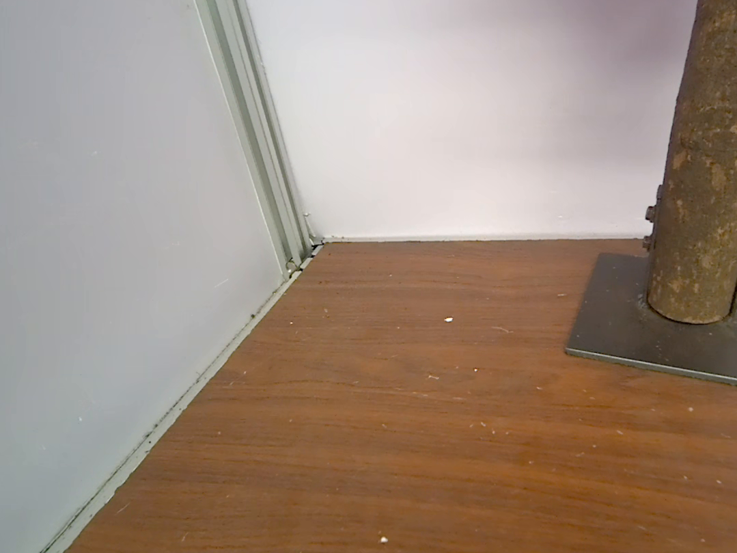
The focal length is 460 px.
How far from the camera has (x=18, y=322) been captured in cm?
31.3

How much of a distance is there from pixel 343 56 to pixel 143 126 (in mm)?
193

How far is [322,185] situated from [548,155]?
25.4 cm

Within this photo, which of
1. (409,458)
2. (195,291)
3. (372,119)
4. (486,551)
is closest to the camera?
(486,551)

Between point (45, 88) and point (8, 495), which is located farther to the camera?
point (45, 88)

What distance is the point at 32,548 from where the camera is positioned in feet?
0.998

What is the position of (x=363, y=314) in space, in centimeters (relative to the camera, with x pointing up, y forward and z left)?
(-3.2, 38.7, 0.1)

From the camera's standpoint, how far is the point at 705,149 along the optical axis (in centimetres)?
24.9

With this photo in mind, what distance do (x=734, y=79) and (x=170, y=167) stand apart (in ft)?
1.328

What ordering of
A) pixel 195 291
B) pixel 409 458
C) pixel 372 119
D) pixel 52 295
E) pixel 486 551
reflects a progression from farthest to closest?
pixel 372 119
pixel 195 291
pixel 52 295
pixel 409 458
pixel 486 551

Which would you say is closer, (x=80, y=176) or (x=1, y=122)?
(x=1, y=122)

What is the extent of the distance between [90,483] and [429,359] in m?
0.239

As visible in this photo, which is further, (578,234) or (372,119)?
(372,119)

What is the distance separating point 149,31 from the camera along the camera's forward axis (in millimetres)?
409

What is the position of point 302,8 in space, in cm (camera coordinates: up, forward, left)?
(23.3, 47.8, 5.5)

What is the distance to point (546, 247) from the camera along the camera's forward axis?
1.374 feet

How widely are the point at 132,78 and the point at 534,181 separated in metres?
0.350

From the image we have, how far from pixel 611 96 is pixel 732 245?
0.195m

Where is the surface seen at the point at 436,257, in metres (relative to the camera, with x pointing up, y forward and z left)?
(0.015, 0.441, -0.069)

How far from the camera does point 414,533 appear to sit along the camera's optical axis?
8.32 inches

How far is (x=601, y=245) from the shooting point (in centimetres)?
40.3

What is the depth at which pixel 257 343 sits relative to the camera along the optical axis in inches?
15.23

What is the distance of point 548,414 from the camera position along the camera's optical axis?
9.97 inches
